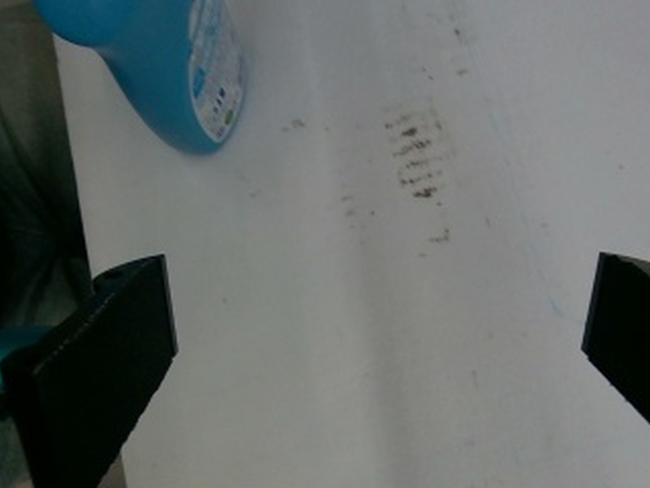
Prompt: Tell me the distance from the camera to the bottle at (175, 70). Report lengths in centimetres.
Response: 21.8cm.

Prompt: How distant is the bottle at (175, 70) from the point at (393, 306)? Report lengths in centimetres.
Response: 19.2cm.

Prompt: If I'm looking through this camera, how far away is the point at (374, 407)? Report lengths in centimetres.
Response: 28.9cm.

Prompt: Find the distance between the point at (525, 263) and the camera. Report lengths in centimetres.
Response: 30.0cm.

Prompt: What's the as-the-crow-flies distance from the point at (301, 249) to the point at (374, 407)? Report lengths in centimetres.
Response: 11.6cm.

